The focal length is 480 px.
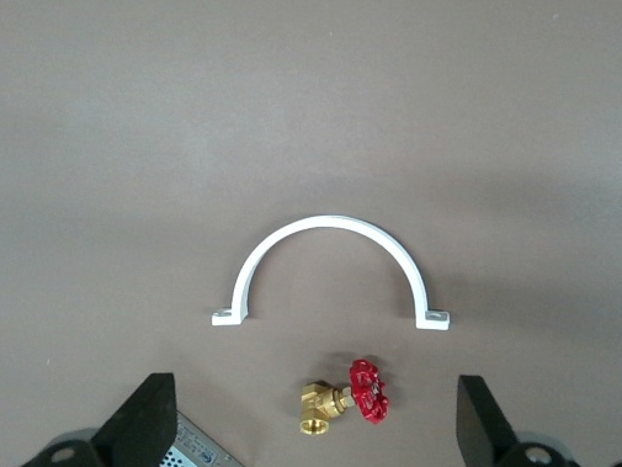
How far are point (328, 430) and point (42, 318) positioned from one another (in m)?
0.289

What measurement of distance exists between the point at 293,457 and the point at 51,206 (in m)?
0.321

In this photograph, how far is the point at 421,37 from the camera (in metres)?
0.373

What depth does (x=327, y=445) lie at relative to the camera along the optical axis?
0.439 m

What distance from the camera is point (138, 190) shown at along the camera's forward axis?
17.10 inches

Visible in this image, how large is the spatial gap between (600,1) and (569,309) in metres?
0.246

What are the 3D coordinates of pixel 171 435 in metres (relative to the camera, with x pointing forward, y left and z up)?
(0.155, 0.044, -0.064)

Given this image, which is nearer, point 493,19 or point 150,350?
point 493,19

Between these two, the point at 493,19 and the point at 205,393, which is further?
the point at 205,393

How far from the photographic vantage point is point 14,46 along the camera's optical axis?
17.12 inches

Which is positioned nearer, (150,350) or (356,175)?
(356,175)

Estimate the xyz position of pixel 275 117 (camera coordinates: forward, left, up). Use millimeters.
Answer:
(403, 30, 98)

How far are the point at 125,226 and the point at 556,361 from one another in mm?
395

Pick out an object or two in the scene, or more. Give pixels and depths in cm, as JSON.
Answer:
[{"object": "white half-round clamp", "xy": [331, 222], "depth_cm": 39.4}, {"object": "red-handled brass valve", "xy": [346, 394], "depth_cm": 40.0}]

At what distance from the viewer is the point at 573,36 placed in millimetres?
352

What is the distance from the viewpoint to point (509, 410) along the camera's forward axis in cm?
40.4

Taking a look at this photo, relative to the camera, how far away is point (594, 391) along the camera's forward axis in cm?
38.9

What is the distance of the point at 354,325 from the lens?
0.418 meters
